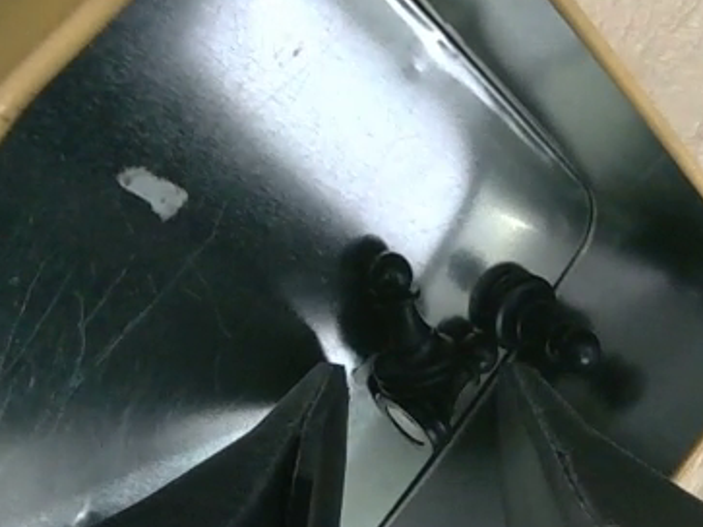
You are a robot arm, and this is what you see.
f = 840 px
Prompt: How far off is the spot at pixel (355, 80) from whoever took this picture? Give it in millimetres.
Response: Maybe 131 mm.

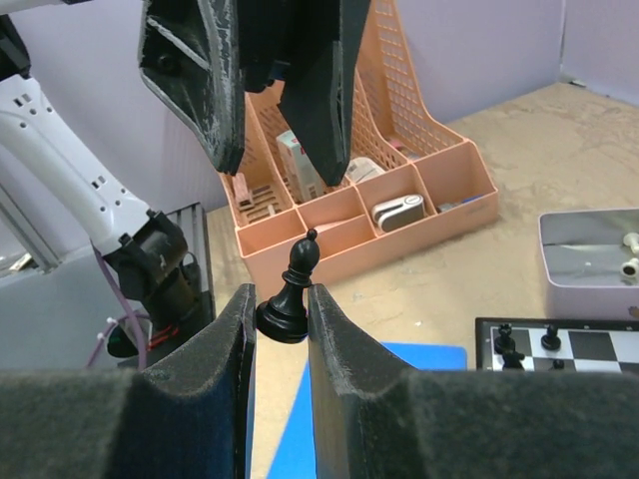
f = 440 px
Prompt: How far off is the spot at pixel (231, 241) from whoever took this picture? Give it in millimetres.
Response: Maybe 692 mm.

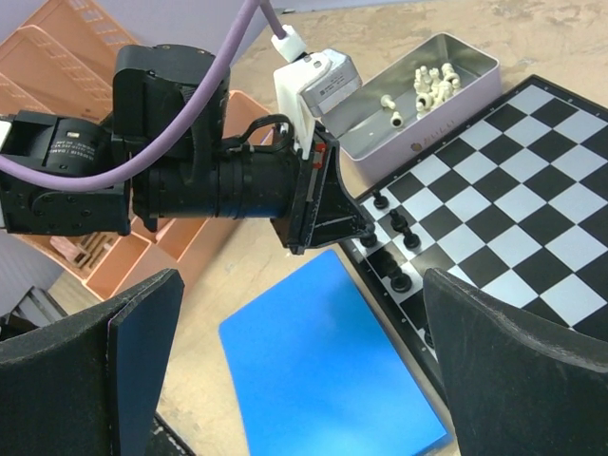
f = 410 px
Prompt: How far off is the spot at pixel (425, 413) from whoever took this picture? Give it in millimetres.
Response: Maybe 311 mm.

